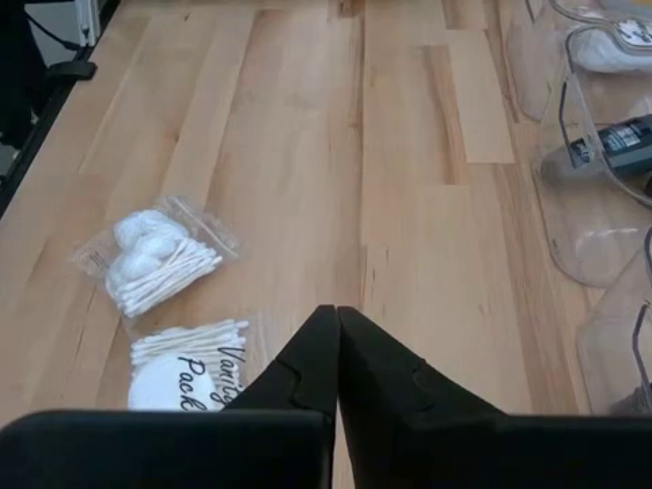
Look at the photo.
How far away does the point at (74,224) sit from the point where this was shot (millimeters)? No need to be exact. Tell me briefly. Roughly 381 mm from the viewpoint.
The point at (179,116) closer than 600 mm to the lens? Yes
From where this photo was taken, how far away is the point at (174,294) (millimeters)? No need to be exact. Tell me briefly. Around 338 mm.
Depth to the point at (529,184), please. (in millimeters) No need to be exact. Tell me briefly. I'd say 384 mm.
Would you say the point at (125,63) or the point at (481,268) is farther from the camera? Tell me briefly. The point at (125,63) is further away.
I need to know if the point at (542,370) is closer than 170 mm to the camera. No
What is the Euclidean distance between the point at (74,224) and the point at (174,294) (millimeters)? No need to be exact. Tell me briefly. About 128 mm apart.
